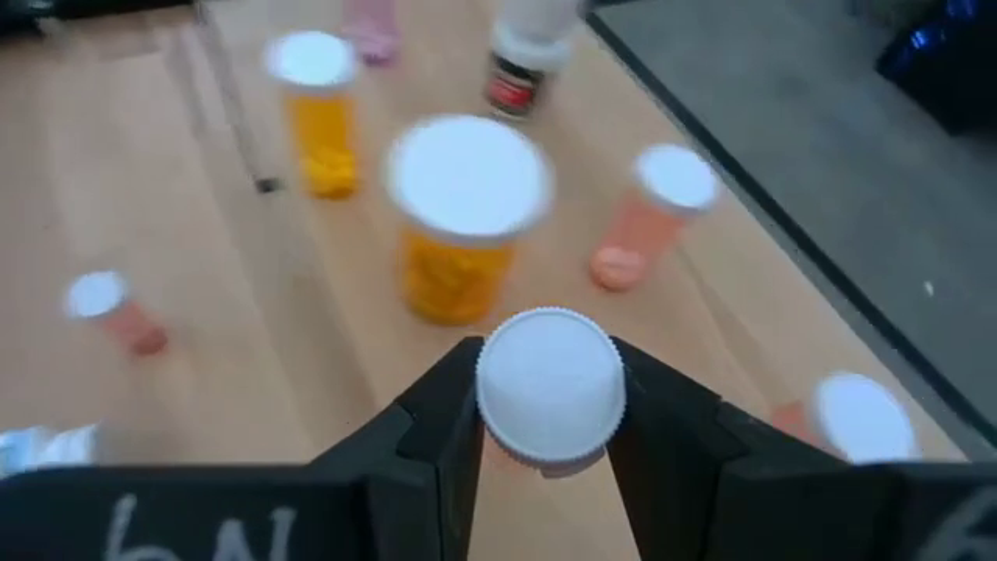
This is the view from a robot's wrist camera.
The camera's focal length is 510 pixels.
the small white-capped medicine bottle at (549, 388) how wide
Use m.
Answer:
Maybe 0.027 m.
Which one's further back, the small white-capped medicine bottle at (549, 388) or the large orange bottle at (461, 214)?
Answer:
The large orange bottle, I'd say.
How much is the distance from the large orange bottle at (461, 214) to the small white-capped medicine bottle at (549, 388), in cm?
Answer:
Looks like 6.3 cm.
